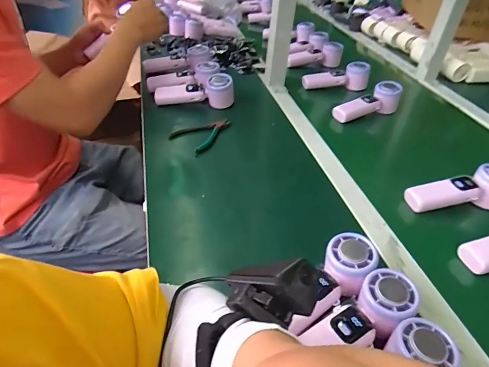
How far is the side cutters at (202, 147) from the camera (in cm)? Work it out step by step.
Edges: (168, 137), (230, 125)
Real span ≈ 12.3 cm
Apparent span = √((230 − 168)² + (137 − 125)²) = 63 px
Focal length ≈ 350 px
Depth = focal length × real span / apparent span = 350 × 12.3 / 63 = 68.3 cm
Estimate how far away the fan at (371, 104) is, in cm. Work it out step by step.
Edges: (339, 122), (402, 87)
Real span ≈ 16.3 cm
Apparent span = √((402 − 339)² + (122 − 87)²) = 72 px
Depth = focal length × real span / apparent span = 350 × 16.3 / 72 = 79.2 cm
